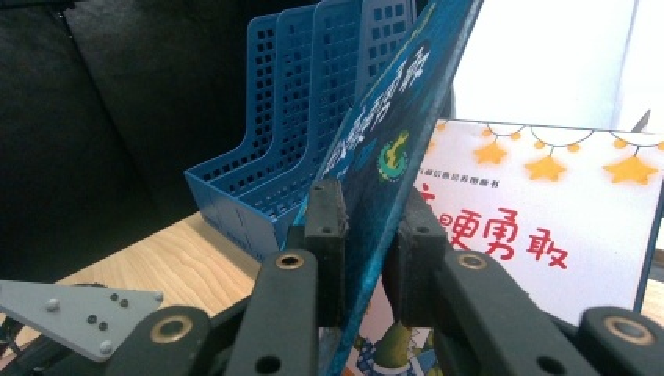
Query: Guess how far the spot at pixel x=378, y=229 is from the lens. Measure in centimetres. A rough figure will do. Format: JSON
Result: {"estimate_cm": 8}
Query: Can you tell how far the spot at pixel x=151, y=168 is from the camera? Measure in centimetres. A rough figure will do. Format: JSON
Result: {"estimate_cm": 118}
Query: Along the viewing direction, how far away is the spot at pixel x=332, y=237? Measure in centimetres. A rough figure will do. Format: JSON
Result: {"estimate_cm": 8}
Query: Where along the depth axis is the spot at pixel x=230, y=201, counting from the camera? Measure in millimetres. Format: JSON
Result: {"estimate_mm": 396}
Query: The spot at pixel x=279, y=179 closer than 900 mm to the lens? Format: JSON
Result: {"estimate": true}
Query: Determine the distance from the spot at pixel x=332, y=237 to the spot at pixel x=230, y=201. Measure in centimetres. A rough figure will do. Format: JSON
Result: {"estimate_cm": 34}
